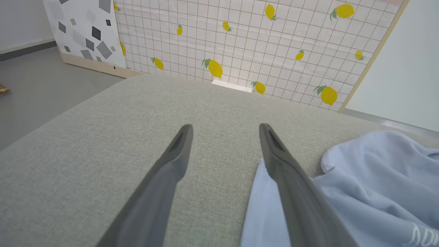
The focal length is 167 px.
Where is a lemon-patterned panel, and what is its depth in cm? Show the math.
Position in the image: (257, 44)
Opposite edges: (126, 55), (372, 55)
Apparent size = 372 - 126 = 246 px
True size ≈ 124.7 cm
Distance = focal length · true size / apparent size = 167 · 124.7 / 246 = 84.7 cm
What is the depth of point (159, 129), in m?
0.248
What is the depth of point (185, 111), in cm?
29.1
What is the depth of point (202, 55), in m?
0.872
